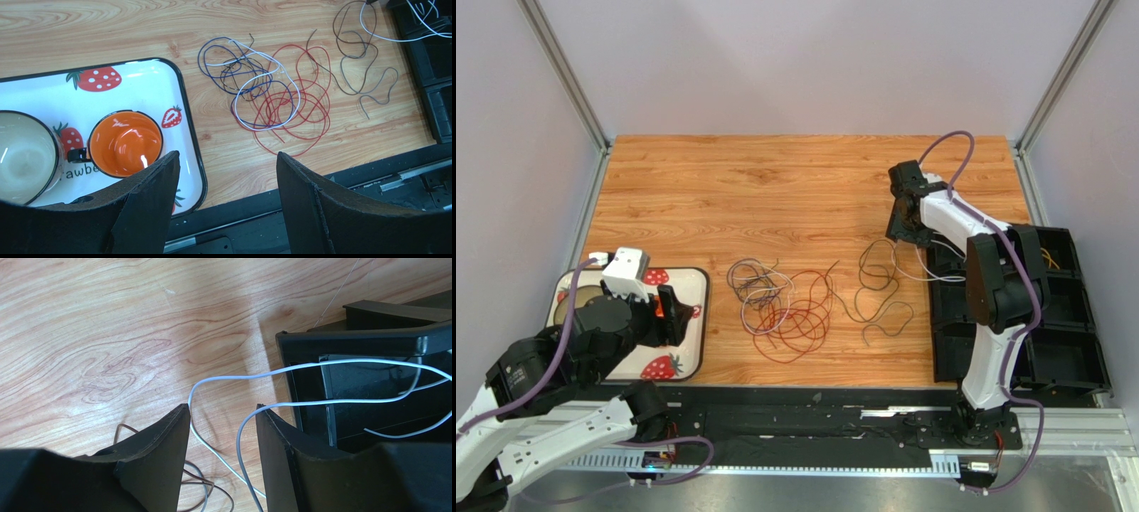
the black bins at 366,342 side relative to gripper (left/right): right
